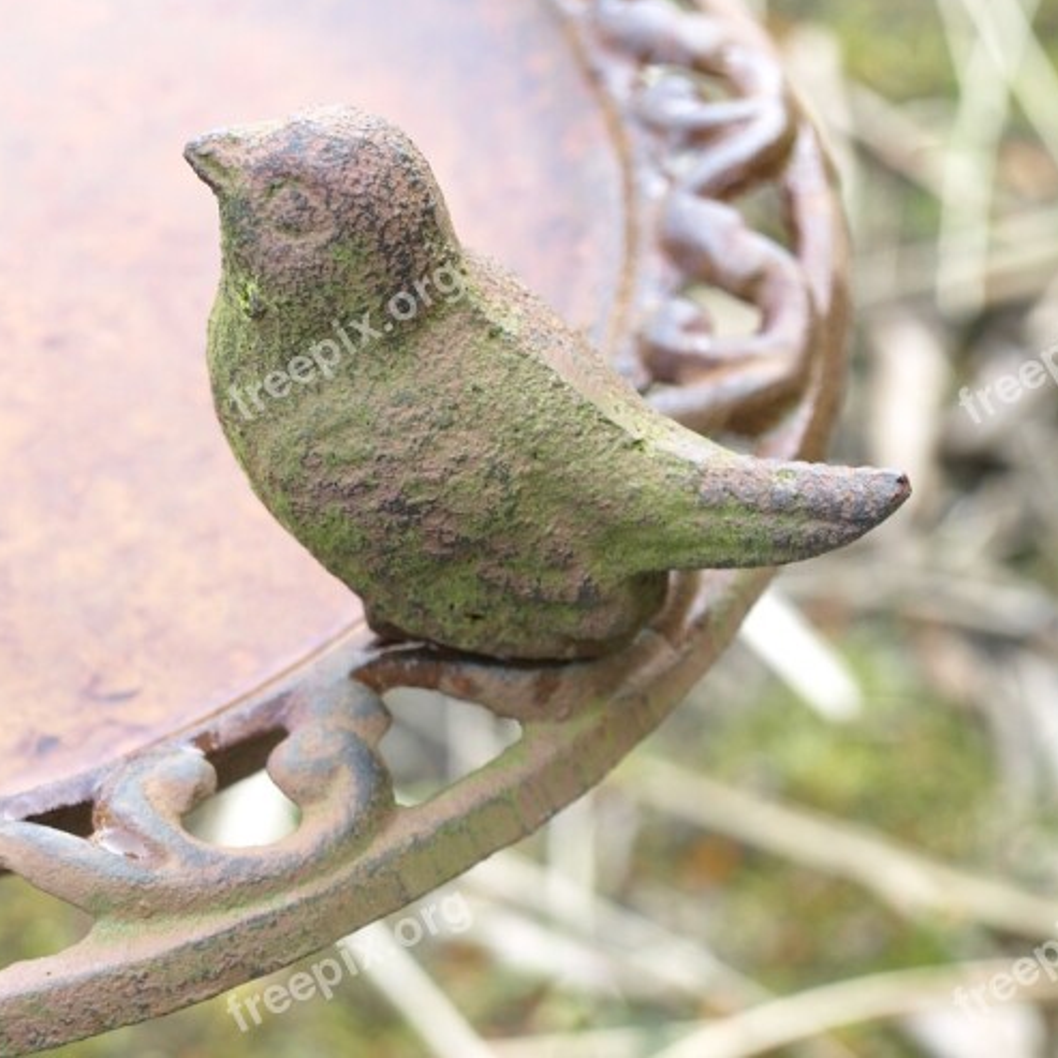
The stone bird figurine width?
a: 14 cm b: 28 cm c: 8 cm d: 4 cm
d
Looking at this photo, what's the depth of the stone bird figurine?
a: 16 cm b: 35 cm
b
